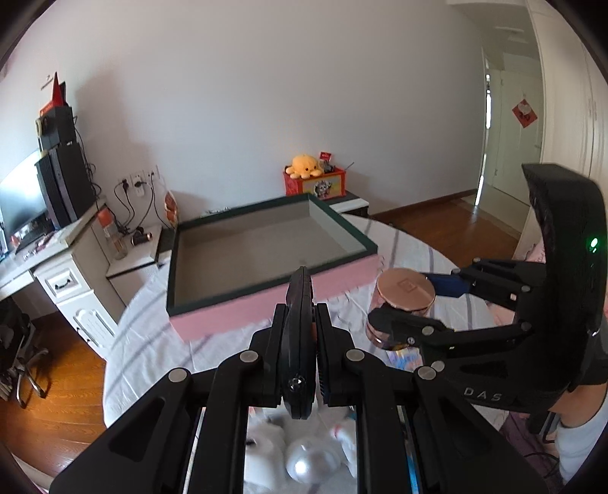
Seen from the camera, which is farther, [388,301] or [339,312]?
[339,312]

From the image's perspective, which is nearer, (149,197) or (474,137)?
(149,197)

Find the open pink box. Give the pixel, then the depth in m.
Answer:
(243, 304), 0.264 m

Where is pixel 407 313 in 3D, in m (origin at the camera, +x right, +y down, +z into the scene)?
(0.072, 0.041, 0.138)

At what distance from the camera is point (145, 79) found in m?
0.782

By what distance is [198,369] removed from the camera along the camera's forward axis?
0.743 feet

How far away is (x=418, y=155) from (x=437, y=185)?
52.8 centimetres

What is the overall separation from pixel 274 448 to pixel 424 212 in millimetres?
2397

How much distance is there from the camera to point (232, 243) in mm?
442

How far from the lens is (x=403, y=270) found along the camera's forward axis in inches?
6.80

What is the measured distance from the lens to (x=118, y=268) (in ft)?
2.932

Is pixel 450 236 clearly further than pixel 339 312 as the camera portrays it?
Yes

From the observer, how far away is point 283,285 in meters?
0.272

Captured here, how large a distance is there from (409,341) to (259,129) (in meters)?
1.355

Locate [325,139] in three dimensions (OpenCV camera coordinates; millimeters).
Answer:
(180, -725, 1409)

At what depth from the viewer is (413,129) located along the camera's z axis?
1628mm

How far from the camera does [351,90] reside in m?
1.282

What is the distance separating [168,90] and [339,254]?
1.240 m
